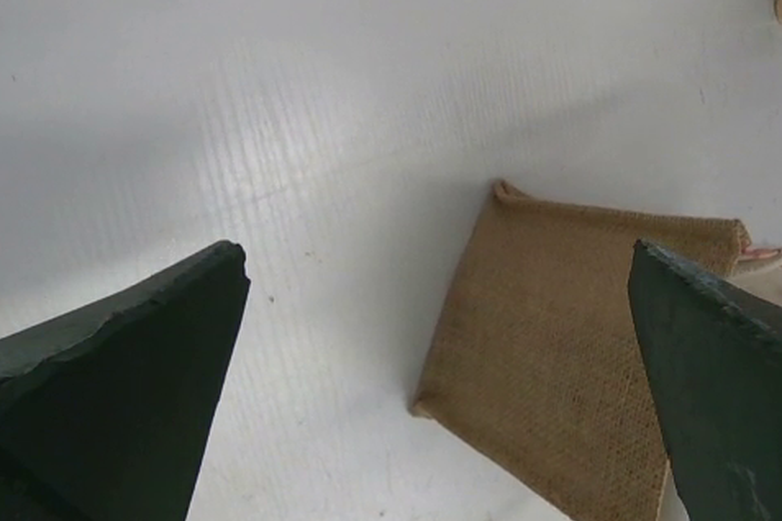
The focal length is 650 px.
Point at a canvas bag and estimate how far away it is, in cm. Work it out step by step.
Position in the image: (533, 372)
Endpoints: (529, 485), (615, 210)
Apparent size = sqrt((615 - 529)^2 + (485 - 210)^2) = 288 px
Actual size: about 12.9 cm
Distance = focal length * actual size / apparent size = 650 * 12.9 / 288 = 29.1 cm
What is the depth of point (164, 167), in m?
0.271
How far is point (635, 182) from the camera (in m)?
0.441
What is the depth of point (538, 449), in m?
0.291
